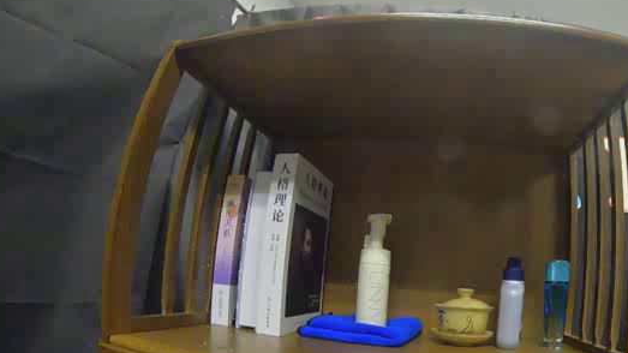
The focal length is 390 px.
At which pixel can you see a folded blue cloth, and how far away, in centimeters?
(362, 329), 44.6 centimeters

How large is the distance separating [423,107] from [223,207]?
0.321 meters

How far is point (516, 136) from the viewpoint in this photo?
56.5 centimetres

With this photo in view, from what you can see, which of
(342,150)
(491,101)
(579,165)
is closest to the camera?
(491,101)

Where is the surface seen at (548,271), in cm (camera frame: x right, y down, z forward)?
(32.0, 14.0, 45.6)

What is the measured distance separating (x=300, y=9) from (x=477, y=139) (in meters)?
1.247

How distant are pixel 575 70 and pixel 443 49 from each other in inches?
5.86

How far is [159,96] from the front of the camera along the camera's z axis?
0.430 m

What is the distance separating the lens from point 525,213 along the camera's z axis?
22.70 inches

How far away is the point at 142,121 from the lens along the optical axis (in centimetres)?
40.6

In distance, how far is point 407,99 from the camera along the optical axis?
52.8cm

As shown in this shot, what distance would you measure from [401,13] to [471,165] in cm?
36.7

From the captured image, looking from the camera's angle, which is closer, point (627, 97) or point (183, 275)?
point (627, 97)

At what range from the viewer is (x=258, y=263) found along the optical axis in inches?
19.81

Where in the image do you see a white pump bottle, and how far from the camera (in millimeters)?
(374, 273), 517 millimeters

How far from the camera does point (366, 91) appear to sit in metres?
0.525

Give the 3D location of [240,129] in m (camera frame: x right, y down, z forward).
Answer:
(-0.118, -0.090, 0.618)

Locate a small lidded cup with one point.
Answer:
(465, 315)

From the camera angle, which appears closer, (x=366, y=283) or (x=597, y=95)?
(x=597, y=95)

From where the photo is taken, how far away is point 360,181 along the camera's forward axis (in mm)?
682

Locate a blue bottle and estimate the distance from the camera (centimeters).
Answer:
[556, 303], 43.2 centimeters
